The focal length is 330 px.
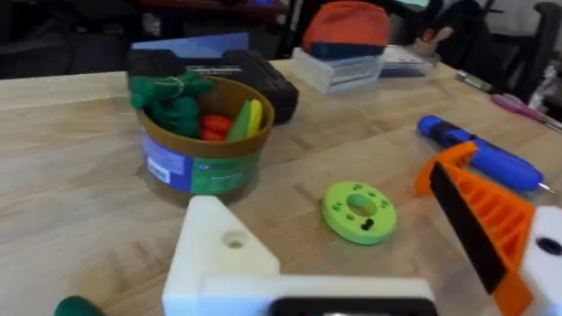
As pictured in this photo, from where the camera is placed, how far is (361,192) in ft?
1.345

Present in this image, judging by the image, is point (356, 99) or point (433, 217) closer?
point (433, 217)

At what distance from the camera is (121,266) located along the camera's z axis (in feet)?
0.958

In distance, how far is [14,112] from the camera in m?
0.428

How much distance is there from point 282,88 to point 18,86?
0.384 m

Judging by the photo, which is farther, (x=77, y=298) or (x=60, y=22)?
(x=60, y=22)

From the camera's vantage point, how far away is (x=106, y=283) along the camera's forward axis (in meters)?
0.278

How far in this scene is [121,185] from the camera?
1.201 ft

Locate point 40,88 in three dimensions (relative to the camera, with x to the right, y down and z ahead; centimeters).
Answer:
(-35.3, -10.1, 47.9)

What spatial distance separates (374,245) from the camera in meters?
0.373

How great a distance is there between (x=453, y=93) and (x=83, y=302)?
84.6 centimetres

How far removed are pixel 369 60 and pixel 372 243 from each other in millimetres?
480

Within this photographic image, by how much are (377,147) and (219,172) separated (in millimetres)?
309

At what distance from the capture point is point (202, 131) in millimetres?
374

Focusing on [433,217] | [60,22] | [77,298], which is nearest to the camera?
[77,298]

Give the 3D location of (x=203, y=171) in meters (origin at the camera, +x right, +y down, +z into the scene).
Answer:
(-0.076, 0.014, 0.321)

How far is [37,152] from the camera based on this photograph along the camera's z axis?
38.1 cm

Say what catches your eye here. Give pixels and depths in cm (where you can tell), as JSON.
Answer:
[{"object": "bucket", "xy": [201, 144], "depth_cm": 29.7}, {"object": "holder", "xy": [219, 257]}, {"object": "dark green vegetable", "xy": [78, 310]}]
